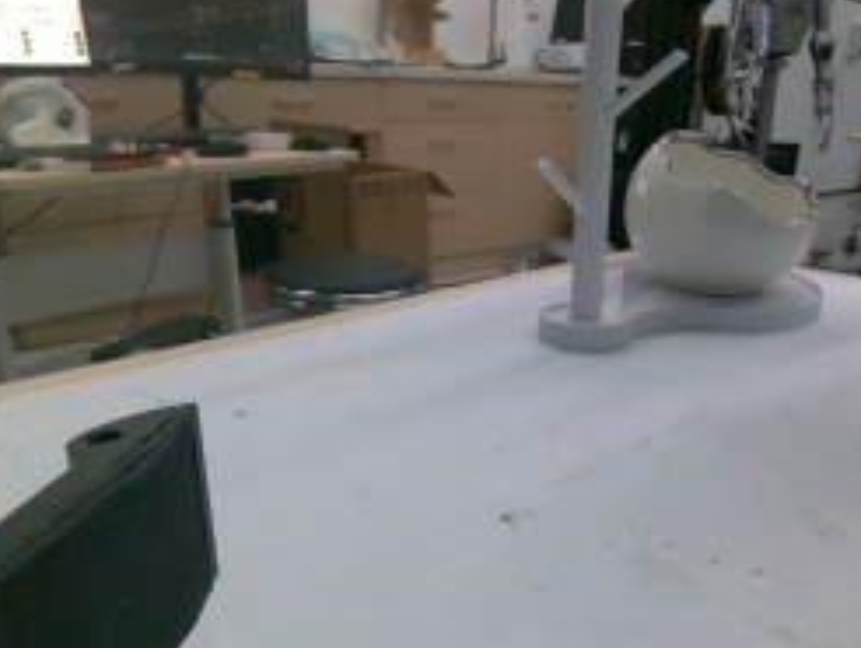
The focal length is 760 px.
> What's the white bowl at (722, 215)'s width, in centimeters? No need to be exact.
13cm.
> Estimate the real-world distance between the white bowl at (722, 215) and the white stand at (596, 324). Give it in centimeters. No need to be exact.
11cm.
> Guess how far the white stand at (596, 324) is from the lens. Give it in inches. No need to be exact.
19in.
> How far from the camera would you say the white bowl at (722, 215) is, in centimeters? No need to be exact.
50cm.
